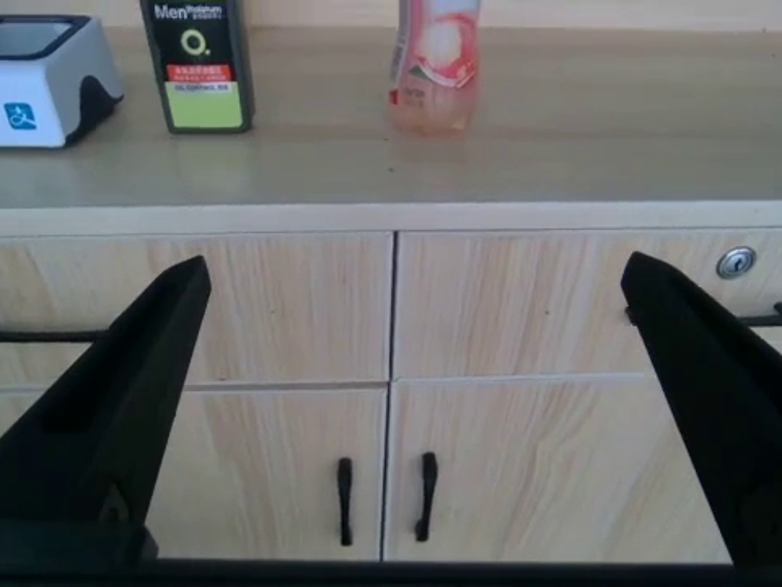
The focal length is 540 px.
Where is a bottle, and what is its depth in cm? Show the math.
Position in the image: (435, 66)
Edges: (392, 66), (478, 68)
Size in pixels = sqrt((478 - 392)^2 + (68 - 66)^2) = 86 px
Physical size: about 5.9 cm
Depth = focal length * physical size / size in pixels = 540 * 5.9 / 86 = 37.0 cm
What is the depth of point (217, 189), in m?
0.322
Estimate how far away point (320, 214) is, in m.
0.309
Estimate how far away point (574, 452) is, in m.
0.479
